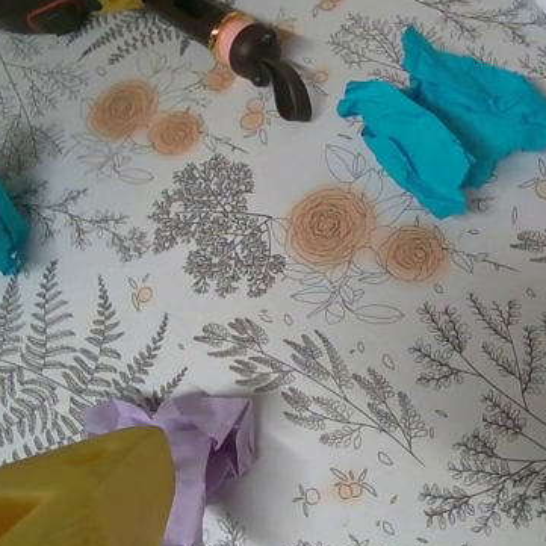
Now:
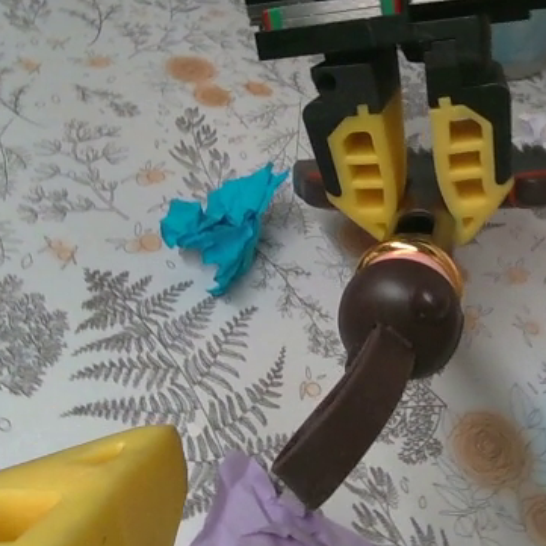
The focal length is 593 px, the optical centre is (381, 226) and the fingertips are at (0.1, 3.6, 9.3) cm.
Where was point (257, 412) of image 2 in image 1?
[107, 351]
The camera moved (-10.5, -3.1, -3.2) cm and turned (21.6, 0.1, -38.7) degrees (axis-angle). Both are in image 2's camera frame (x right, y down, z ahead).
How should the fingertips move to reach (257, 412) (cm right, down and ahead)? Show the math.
Same point in image 1: (107, 351)
Lens distortion: small
Corrected for the turn = (107, 351) rotated by (-21.6, -0.1, 38.7) degrees = (-16, 361)
Disparity in x = -16 − 257 = -273 px
Pixels from centre = -16 − 381 = -397 px
Depth = (focal length × move right − pixels from centre × move ahead) / disparity = (593 × (-10.5) − (-397) × (-3.2)) / (-273) = (-6226.5 − 1270.4) / (-273) = -7496.9 / (-273) = 27.5 cm
Right of the camera = (x − centre x) × depth / focal length = (257 − 381) × 27.5 / 593 = -5.8 cm
Down from the camera = (y − centre y) × depth / focal length = (412 − 226) × 27.5 / 593 = 8.6 cm
From the fingertips = (right, down, depth) − fingertips = (-5.8, 8.6, 27.5) − (0.1, 3.6, 9.3) = (-5.9, 5.0, 18.2) cm
If I closed now, would that point be between the fingertips? no
